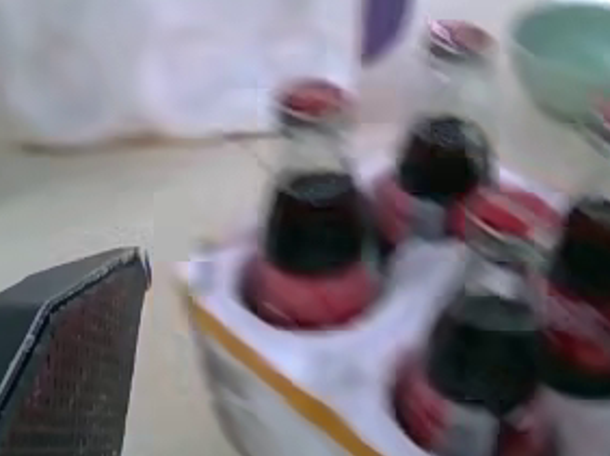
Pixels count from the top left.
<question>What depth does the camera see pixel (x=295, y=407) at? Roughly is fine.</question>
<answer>0.32 metres</answer>
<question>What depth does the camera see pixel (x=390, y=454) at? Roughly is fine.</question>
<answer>0.29 metres</answer>
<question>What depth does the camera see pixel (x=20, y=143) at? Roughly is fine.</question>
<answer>0.59 metres</answer>
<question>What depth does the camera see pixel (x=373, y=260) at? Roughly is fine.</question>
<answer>0.35 metres</answer>
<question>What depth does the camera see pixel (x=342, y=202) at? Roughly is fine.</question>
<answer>0.33 metres</answer>
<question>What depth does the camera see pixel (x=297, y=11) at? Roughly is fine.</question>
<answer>0.59 metres</answer>
